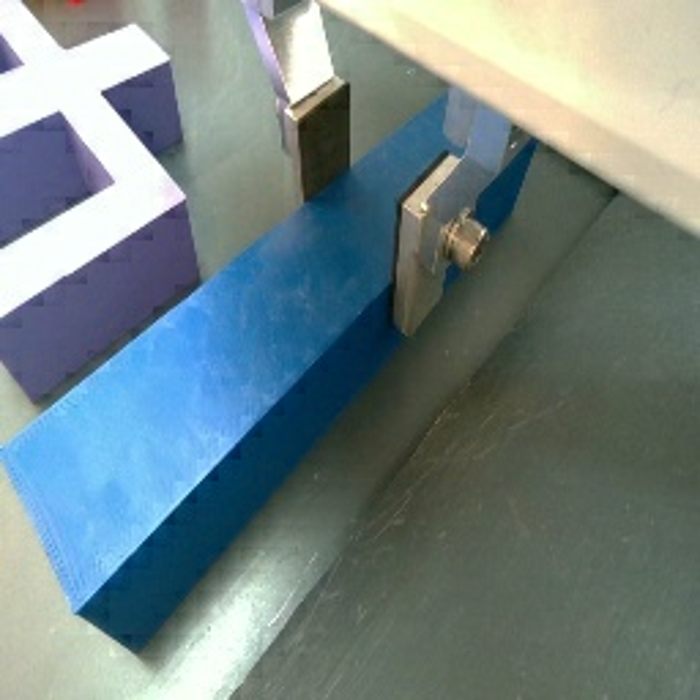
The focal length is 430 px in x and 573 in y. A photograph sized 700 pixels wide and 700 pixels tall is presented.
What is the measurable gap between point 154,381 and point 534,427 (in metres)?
0.101

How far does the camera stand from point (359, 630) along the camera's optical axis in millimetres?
97

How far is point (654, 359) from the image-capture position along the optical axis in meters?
0.113

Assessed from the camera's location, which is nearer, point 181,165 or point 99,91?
point 99,91

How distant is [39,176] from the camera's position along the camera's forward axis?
170mm

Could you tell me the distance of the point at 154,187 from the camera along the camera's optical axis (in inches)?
5.86

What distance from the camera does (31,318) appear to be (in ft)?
0.416

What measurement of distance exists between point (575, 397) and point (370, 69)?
0.652 ft

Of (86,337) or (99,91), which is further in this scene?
(99,91)

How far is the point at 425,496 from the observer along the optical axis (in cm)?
11.8

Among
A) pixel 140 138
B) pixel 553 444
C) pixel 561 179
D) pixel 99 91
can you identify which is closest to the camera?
pixel 553 444

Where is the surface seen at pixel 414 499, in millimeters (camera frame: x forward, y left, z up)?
(119, -20, -31)

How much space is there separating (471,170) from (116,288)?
0.117 metres

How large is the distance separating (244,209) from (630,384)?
15.4 cm

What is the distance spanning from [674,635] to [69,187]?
0.723 feet

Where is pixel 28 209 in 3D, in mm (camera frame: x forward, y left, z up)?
(173, 128, 43)

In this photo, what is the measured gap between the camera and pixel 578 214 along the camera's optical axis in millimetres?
210

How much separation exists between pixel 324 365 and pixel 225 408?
0.027 metres

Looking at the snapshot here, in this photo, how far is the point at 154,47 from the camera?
0.618 feet

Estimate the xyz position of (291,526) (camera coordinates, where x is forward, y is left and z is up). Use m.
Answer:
(0.131, 0.016, -0.041)

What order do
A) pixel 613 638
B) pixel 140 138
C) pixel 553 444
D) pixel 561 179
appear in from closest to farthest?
pixel 613 638
pixel 553 444
pixel 140 138
pixel 561 179

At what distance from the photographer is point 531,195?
0.699 ft
